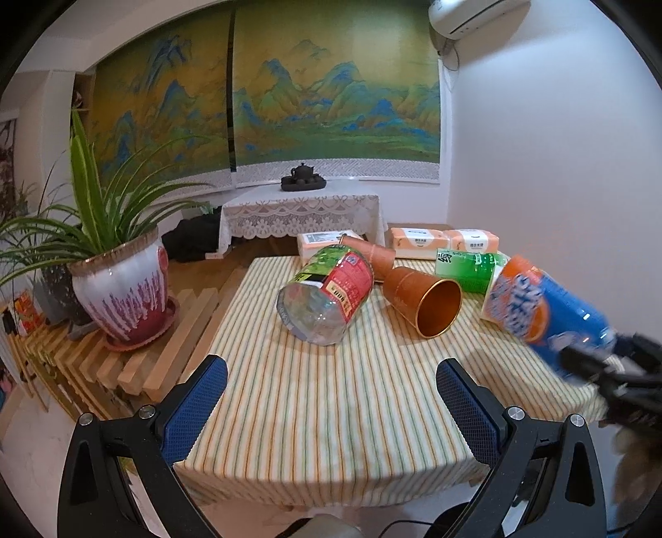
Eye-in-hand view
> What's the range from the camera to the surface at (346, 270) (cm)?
Maybe 27.1cm.
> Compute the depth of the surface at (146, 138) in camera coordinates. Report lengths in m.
Looks like 1.349m.
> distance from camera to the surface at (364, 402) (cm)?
The depth is 20.7cm.
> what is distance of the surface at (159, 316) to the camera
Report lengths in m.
The depth is 0.304m.
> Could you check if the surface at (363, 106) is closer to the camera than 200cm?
Yes
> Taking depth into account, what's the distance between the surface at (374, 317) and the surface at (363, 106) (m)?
1.659m
